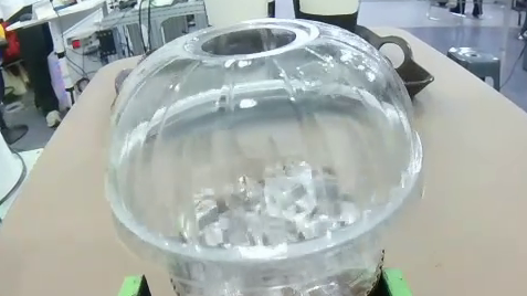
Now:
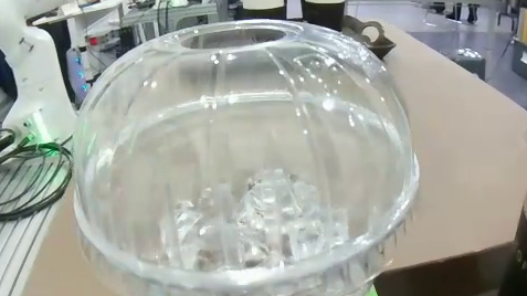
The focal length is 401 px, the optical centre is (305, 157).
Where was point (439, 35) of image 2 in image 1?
[443, 30]
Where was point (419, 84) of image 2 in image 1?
[477, 150]
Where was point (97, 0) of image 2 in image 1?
[74, 1]
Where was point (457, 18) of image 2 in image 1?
[462, 11]
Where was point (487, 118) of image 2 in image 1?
out of view
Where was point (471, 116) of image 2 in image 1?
out of view
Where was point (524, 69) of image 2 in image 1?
out of view
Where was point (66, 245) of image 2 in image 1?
out of view
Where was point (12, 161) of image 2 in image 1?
out of view
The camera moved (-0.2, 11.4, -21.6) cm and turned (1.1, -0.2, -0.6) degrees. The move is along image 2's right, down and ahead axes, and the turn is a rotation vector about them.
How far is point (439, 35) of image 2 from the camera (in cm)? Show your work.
Same point in image 1: (443, 30)
Lens distortion: too large to triangulate
Estimated depth ≈ 433.7 cm
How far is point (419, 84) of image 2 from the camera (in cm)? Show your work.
Same point in image 1: (477, 150)
Lens distortion: too large to triangulate
Estimated depth ≈ 59.0 cm
